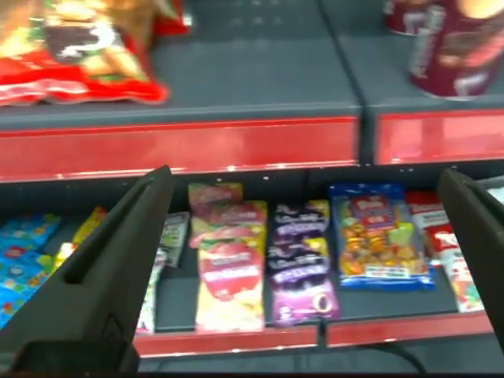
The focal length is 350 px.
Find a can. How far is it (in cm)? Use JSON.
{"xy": [467, 33], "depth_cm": 24.3}
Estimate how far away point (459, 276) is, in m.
0.612
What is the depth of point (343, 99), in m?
0.284
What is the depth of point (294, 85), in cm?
30.3
